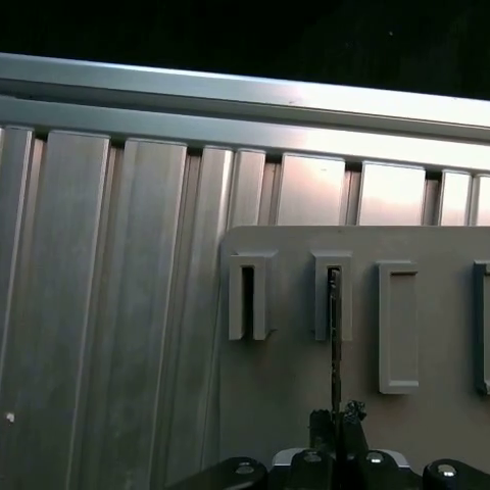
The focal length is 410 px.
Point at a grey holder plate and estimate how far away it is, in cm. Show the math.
Location: (463, 368)
Opposite edges: (424, 464), (425, 227)
Apparent span = √((425 - 424)² + (464 - 227)²) = 237 px
Physical span ≈ 11.1 cm
Distance from the camera = focal length · physical span / apparent span = 410 · 11.1 / 237 = 19.2 cm
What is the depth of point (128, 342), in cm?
19.6
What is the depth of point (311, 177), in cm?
19.7
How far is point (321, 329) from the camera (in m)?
0.187
